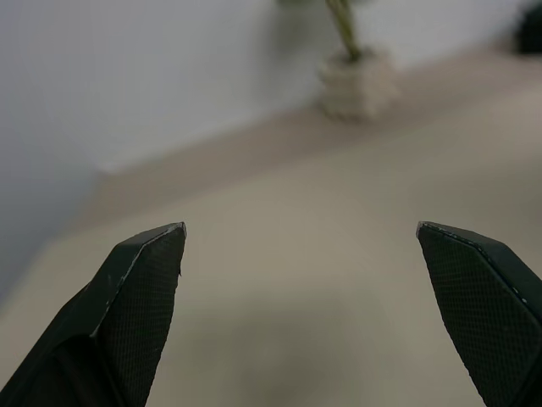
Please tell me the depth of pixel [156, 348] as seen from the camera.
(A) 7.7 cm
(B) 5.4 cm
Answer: A
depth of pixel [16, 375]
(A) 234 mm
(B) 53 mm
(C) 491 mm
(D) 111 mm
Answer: B
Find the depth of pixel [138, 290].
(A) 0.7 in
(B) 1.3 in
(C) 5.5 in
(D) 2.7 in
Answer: D
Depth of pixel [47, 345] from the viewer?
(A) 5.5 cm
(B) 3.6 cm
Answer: A
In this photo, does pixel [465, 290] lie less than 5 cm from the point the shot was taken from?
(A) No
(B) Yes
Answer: A
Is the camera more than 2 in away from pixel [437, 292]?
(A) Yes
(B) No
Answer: A
